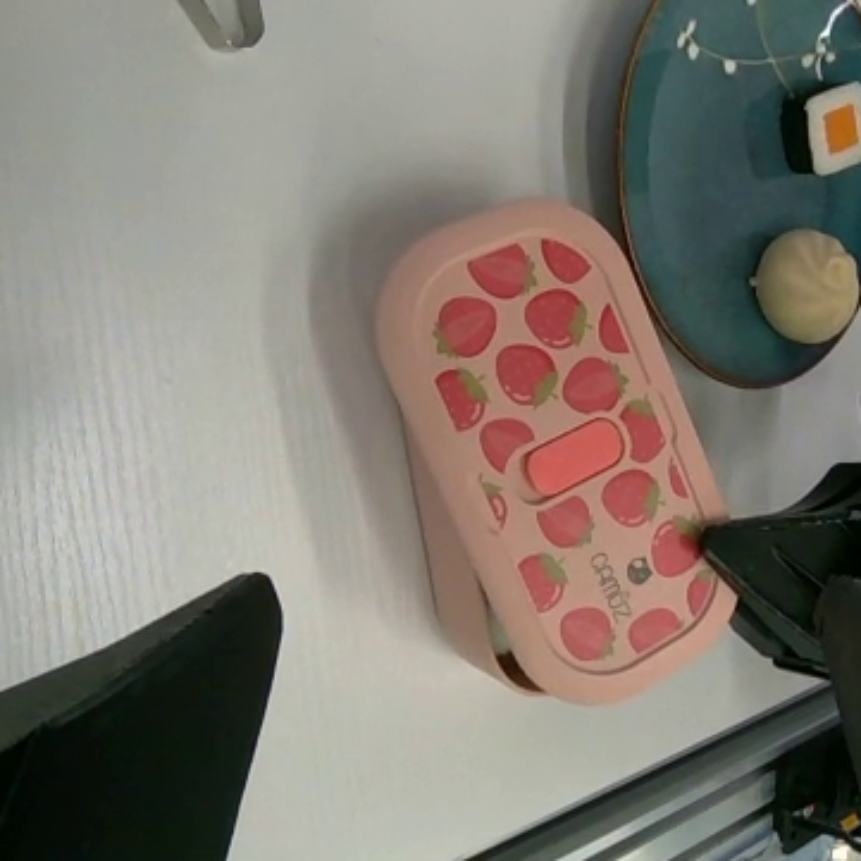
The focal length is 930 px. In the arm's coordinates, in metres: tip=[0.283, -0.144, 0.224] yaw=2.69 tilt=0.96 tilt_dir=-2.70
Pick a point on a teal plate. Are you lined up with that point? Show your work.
Teal plate: at (757, 25)
Spot straight below the gripper: (132, 446)
Offset right in the image ≈ 0.297 m
Offset up in the image ≈ 0.186 m
Image right, in the arm's axes = (cos(yaw), sin(yaw)) = (cos(2.69), sin(2.69)) = (-0.900, 0.436)
Image up, in the arm's axes = (-sin(yaw), cos(yaw)) = (-0.436, -0.900)
Move = offset right × image right + offset up × image up = 0.297 × (-0.900, 0.436) + 0.186 × (-0.436, -0.900) = (-0.348, -0.038) m
Goal = tip + move = (0.283, -0.144) + (-0.348, -0.038) = (-0.065, -0.182) m
Distance to move = √((-0.348)² + (-0.038)²) = 0.350 m
Lined up (within 0.02 m)? 0.350 ≥ 0.02, so no
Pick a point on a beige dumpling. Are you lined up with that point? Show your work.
Beige dumpling: at (809, 277)
Spot straight below the gripper: (132, 446)
Offset right in the image ≈ 0.313 m
Offset up in the image ≈ 0.064 m
Image right, in the arm's axes = (cos(yaw), sin(yaw)) = (cos(2.69), sin(2.69)) = (-0.900, 0.436)
Image up, in the arm's axes = (-sin(yaw), cos(yaw)) = (-0.436, -0.900)
Move = offset right × image right + offset up × image up = 0.313 × (-0.900, 0.436) + 0.064 × (-0.436, -0.900) = (-0.310, 0.079) m
Goal = tip + move = (0.283, -0.144) + (-0.310, 0.079) = (-0.027, -0.065) m
Distance to move = √((-0.310)² + 0.079²) = 0.320 m
Lined up (within 0.02 m)? 0.320 ≥ 0.02, so no
